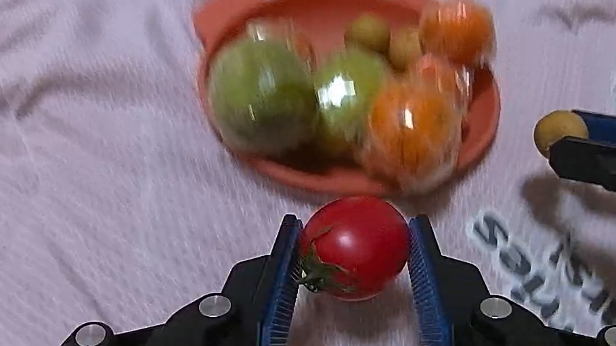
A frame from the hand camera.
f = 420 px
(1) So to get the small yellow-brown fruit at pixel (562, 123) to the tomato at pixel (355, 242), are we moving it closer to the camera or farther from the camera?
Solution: Closer
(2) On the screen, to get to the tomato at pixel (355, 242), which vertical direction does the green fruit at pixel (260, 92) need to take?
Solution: Down
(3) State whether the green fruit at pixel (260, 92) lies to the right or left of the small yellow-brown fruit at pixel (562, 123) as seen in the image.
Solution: Left
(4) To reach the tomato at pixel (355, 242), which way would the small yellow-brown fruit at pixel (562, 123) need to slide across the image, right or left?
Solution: Left
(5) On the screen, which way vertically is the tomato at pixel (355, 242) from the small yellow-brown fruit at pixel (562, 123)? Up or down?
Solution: Down
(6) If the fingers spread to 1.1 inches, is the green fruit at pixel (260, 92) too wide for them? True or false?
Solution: True
